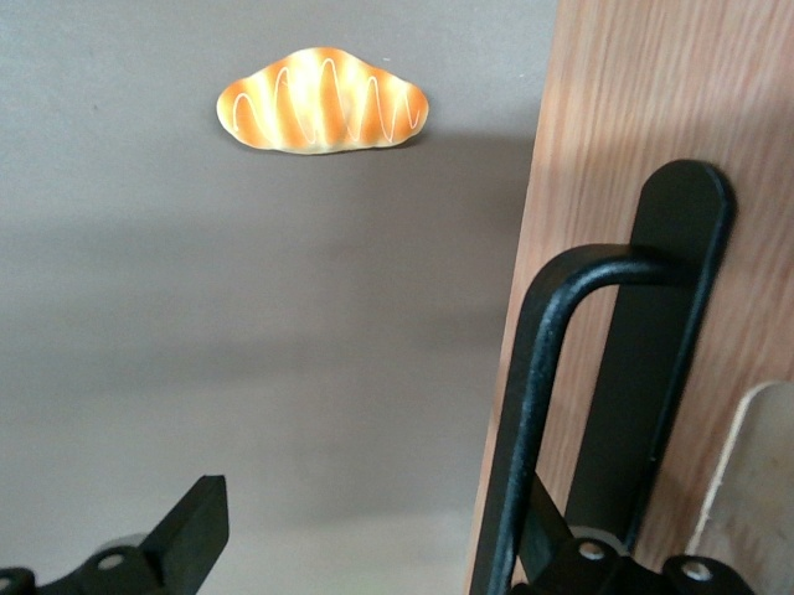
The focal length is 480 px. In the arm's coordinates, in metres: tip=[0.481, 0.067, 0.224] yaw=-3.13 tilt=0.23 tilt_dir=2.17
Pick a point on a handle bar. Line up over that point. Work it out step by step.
Handle bar: at (552, 322)
Going straight down, the gripper lands at: (346, 275)
Error right in the image ≈ 0.043 m
Error up in the image ≈ 0.064 m (measured in the arm's xy plane; from this camera angle, the point appears below the landing spot)
Image right, in the arm's axes = (cos(yaw), sin(yaw)) = (cos(-3.13), sin(-3.13)) = (-1.000, -0.012)
Image up, in the arm's axes = (-sin(yaw), cos(yaw)) = (0.012, -1.000)
Move = error right · image right + error up · image up = 0.043 · (-1.000, -0.012) + 0.064 · (0.012, -1.000) = (-0.042, -0.065) m
Target = tip + move = (0.481, 0.067) + (-0.042, -0.065) = (0.439, 0.002) m
Distance to move = √((-0.042)² + (-0.065)²) = 0.077 m
Lined up before the move (within 0.02 m)? 0.077 ≥ 0.02, so no
